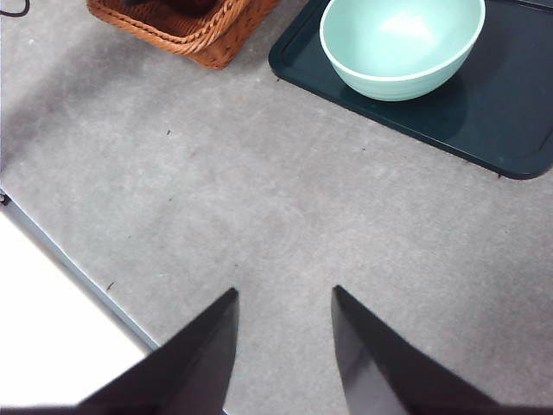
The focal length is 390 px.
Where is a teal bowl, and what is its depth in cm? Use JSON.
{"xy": [394, 49], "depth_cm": 34.9}
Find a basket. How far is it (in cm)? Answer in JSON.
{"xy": [212, 38], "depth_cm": 34.4}
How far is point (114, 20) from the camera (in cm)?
39.3
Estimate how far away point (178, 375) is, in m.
0.075
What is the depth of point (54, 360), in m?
0.330
